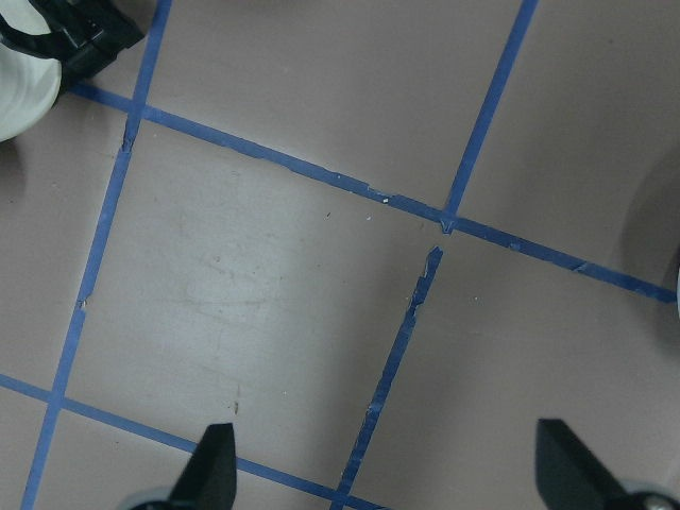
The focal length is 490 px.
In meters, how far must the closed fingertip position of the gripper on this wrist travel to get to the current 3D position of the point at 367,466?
0.260

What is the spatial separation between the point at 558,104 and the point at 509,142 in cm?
4.2

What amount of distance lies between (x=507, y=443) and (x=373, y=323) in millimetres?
144

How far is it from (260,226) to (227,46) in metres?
0.130

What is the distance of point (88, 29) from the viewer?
1.047 ft

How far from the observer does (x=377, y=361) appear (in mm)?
381

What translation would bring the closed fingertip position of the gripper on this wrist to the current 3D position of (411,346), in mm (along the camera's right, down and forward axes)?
(40, 13, 218)

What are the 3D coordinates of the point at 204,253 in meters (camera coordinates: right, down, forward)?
(-0.106, -0.001, 0.372)

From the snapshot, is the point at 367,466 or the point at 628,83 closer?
the point at 628,83

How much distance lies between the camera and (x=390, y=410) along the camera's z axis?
1.270ft

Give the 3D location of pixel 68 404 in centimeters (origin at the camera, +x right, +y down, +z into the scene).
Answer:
(-22.3, 12.1, 39.6)

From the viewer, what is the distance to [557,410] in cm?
38.3

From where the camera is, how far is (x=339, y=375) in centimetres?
38.4

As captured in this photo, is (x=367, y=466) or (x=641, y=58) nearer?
(x=641, y=58)

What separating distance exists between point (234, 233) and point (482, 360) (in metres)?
0.213

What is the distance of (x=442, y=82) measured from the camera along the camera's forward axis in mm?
348

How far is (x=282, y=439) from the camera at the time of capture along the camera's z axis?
394 millimetres

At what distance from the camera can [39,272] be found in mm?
379

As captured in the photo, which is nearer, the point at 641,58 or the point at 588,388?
the point at 641,58

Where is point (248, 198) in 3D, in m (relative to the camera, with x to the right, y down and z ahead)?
(-0.072, -0.042, 0.365)

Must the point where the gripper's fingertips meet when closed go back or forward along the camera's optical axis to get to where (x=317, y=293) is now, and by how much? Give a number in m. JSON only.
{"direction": "forward", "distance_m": 0.214}

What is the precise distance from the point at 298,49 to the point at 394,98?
0.077m

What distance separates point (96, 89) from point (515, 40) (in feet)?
0.989

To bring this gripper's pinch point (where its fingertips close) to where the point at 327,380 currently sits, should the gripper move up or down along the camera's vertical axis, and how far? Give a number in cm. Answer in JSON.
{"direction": "down", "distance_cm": 4.1}

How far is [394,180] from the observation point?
0.359 m
